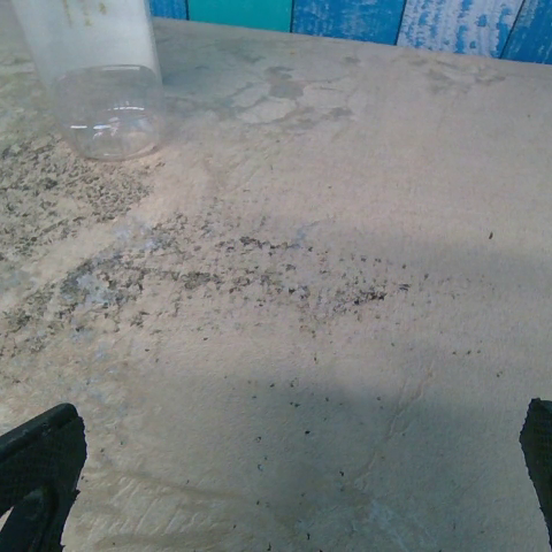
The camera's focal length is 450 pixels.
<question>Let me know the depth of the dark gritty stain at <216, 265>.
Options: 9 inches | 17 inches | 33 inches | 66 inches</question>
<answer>9 inches</answer>
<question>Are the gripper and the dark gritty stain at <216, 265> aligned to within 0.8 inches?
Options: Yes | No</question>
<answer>No</answer>
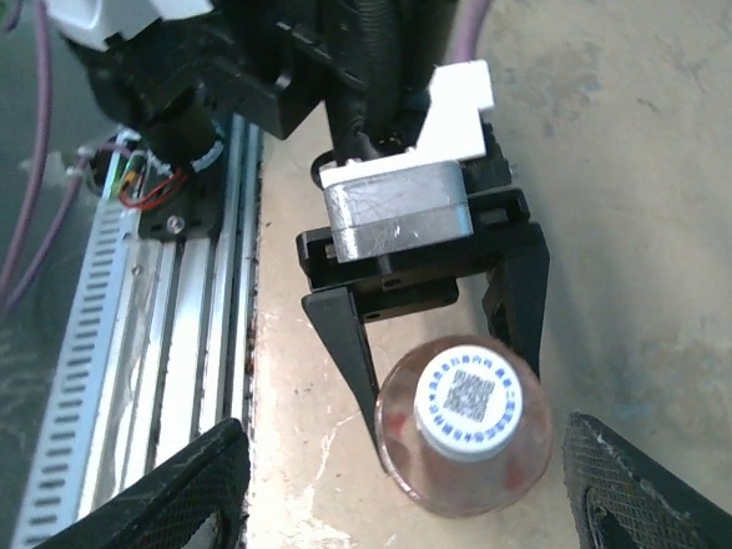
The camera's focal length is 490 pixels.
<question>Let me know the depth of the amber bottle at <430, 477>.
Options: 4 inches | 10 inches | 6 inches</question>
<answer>6 inches</answer>
